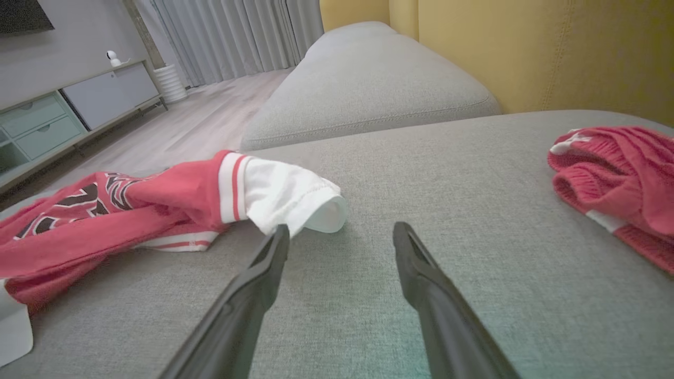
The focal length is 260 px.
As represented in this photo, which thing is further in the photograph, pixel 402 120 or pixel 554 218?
pixel 402 120

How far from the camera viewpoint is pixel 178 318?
0.163 metres

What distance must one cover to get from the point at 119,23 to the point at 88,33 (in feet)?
1.383

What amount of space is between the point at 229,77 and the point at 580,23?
3.639 metres

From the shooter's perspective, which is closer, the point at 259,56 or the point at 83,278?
the point at 83,278

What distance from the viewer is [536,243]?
16.0 centimetres

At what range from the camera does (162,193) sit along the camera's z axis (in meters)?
0.188

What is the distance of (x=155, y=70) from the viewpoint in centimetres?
253.5

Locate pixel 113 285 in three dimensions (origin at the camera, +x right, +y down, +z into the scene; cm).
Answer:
(-17.2, 5.7, 19.4)

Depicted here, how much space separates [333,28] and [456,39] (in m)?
1.894

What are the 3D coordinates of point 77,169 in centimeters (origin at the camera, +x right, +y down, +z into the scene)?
(-174.5, -27.8, 168.0)

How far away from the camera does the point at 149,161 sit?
1.527m

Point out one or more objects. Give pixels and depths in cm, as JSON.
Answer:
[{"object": "yellow backrest", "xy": [537, 52], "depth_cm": 42.7}]

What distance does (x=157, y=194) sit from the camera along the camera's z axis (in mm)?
190

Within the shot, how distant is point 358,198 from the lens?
0.731 ft

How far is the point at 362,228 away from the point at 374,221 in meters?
0.011

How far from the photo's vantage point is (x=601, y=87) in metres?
0.409
